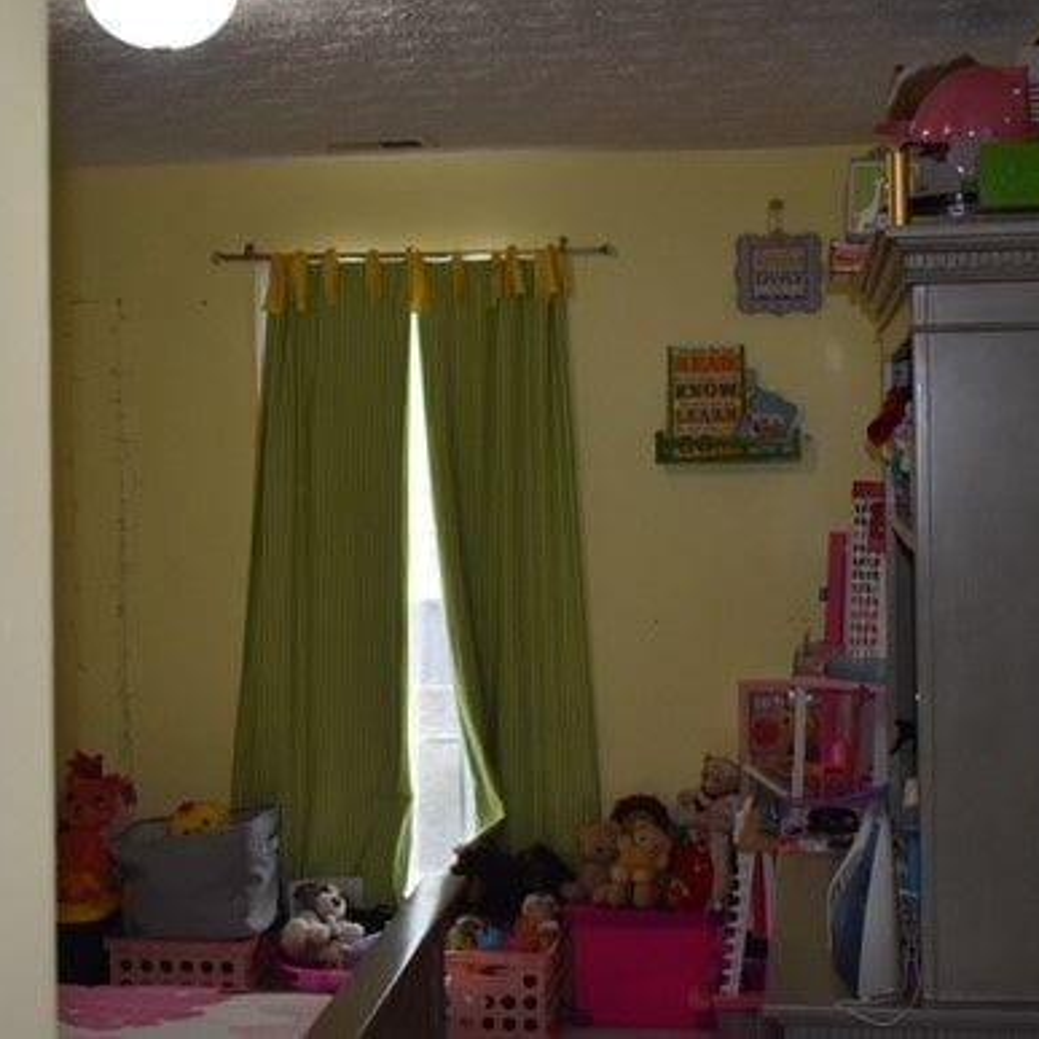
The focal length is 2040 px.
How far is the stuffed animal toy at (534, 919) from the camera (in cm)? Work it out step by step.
Edges: (534, 893), (534, 952)
True size ≈ 14.1 cm
Size in the image = 952 - 893 = 59 px
Distance = focal length × true size / size in the image = 2040 × 14.1 / 59 = 487.5 cm
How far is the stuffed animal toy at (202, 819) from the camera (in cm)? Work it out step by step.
Edges: (168, 820), (229, 811)
True size ≈ 15.4 cm
Size in the image = √((229 - 168)² + (820 - 811)²) = 62 px
Distance = focal length × true size / size in the image = 2040 × 15.4 / 62 = 506.7 cm
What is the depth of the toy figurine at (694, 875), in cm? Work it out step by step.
Edges: (686, 830), (683, 910)
True size ≈ 19.7 cm
Size in the image = √((686 - 683)² + (910 - 830)²) = 80 px
Distance = focal length × true size / size in the image = 2040 × 19.7 / 80 = 502.4 cm
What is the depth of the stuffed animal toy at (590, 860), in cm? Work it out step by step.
Edges: (604, 817), (588, 902)
True size ≈ 21.4 cm
Size in the image = √((604 - 588)² + (902 - 817)²) = 86 px
Distance = focal length × true size / size in the image = 2040 × 21.4 / 86 = 507.6 cm
